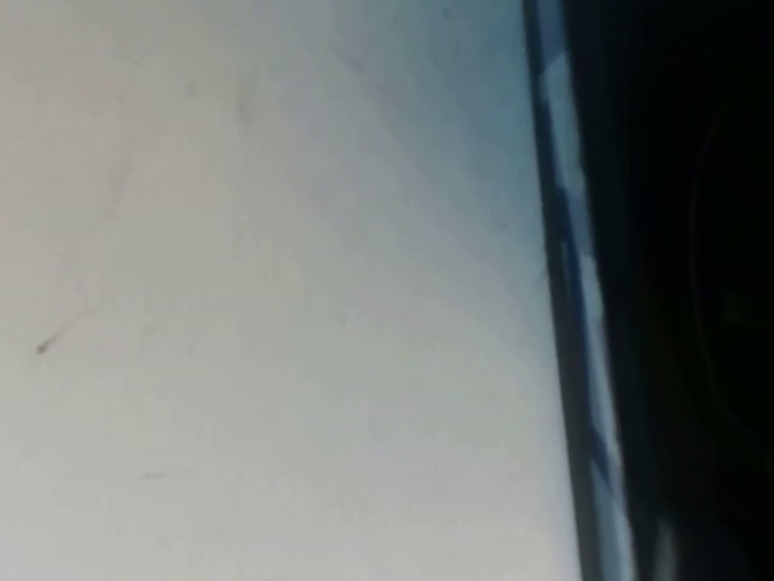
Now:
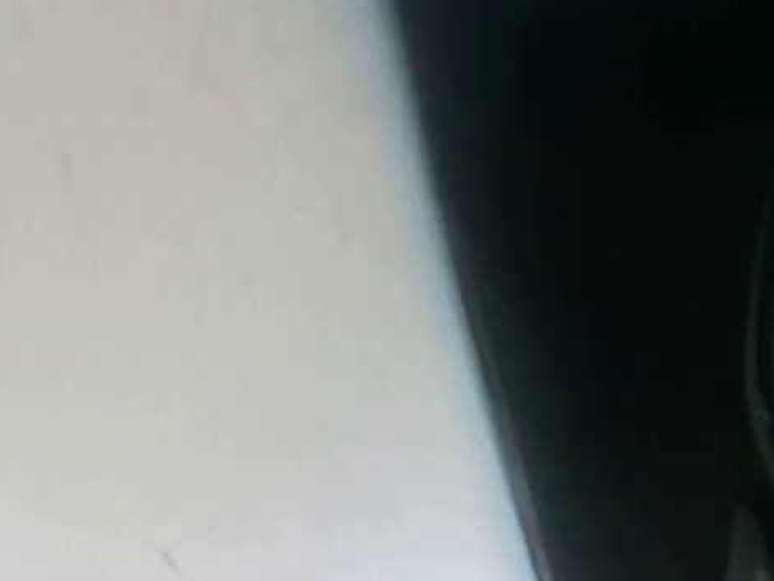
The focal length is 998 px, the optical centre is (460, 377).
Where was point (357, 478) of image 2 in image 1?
[483, 570]
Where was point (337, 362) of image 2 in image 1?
[513, 419]
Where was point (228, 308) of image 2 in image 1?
[407, 313]
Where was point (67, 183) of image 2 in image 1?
[269, 96]
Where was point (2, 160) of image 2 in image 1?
[199, 41]
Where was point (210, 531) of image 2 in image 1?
out of view
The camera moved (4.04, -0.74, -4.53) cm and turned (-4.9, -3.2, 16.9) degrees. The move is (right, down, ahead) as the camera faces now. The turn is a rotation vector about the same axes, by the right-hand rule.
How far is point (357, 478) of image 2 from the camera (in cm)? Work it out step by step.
In image 1: (483, 570)
Lens distortion: small
Corrected for the turn = (483, 570) rotated by (4.9, 3.2, -16.9) degrees = (580, 462)
Disparity in x = 580 - 357 = 223 px
Pixels from centre = 580 - 460 = 120 px
Depth = (focal length * move right - pixels from centre * move ahead) / disparity = (998 * 4.04 - 120 * (-4.53)) / 223 = (4031.92 - (-543.6)) / 223 = 4575.52 / 223 = 20.5 cm
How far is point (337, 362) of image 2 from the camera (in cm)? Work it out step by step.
In image 1: (513, 419)
Lens distortion: small
Corrected for the turn = (513, 419) rotated by (4.9, 3.2, -16.9) degrees = (566, 309)
Disparity in x = 566 - 337 = 229 px
Pixels from centre = 566 - 460 = 106 px
Depth = (focal length * move right - pixels from centre * move ahead) / disparity = (998 * 4.04 - 106 * (-4.53)) / 229 = (4031.92 - (-480.18)) / 229 = 4512.1 / 229 = 19.7 cm
